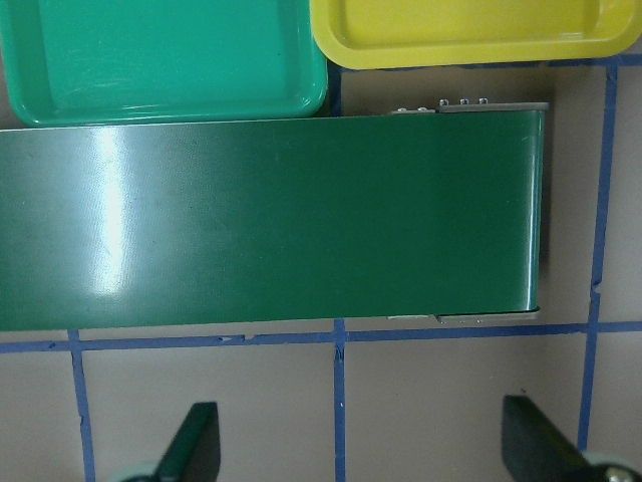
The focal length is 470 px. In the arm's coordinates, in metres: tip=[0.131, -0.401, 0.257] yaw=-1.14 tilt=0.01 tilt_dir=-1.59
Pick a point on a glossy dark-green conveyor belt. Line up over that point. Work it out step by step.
Glossy dark-green conveyor belt: pixel (386, 215)
Spot straight below the gripper: (337, 288)
Error right in the picture ≈ 0.037 m
Error up in the picture ≈ 0.054 m
Picture right, in the arm's axes = (cos(yaw), sin(yaw)) = (cos(-1.14), sin(-1.14)) = (0.418, -0.909)
Picture up, in the arm's axes = (-sin(yaw), cos(yaw)) = (0.909, 0.418)
Move = error right * picture right + error up * picture up = 0.037 * (0.418, -0.909) + 0.054 * (0.909, 0.418) = (0.065, -0.011) m
Goal = tip + move = (0.131, -0.401) + (0.065, -0.011) = (0.196, -0.412) m
Length of the move = sqrt(0.065^2 + (-0.011)^2) = 0.066 m
Lined up already (within 0.02 m)? 0.066 >= 0.02, so no
